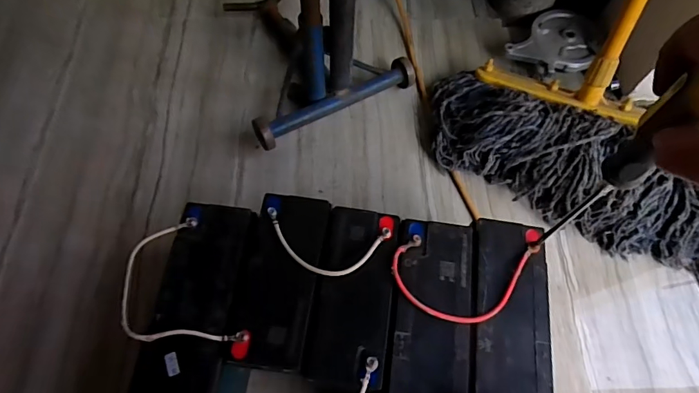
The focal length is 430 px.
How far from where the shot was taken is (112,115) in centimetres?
72.4

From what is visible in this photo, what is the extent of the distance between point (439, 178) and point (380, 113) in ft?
0.501

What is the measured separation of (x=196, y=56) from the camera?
30.43 inches

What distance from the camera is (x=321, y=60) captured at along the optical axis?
0.633m

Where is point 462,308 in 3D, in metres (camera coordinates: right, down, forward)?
(0.110, 0.109, 0.424)

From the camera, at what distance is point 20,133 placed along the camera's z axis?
0.733m

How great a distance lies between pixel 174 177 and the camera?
668 millimetres

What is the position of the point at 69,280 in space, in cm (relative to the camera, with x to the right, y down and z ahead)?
(-37.9, 11.4, 58.7)

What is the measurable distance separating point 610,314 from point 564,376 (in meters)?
0.109

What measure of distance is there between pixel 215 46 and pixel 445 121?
0.435 m

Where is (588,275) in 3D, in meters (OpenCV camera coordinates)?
(0.341, 0.112, 0.618)

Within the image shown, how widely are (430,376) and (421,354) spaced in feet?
0.066

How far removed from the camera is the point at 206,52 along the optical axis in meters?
0.779

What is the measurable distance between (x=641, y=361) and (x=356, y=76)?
59.8cm

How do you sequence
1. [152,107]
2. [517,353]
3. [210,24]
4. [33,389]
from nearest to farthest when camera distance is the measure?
[517,353] → [33,389] → [152,107] → [210,24]

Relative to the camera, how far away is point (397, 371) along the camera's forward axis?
0.401 metres

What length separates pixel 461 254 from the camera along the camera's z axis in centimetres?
44.9

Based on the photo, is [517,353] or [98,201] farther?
[98,201]

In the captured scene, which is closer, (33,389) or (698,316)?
(33,389)

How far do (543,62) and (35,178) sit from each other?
2.808ft

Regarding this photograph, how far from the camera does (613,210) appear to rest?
0.600m

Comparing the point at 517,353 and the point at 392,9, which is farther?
the point at 392,9

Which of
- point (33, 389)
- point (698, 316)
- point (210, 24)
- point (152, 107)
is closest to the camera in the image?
point (33, 389)
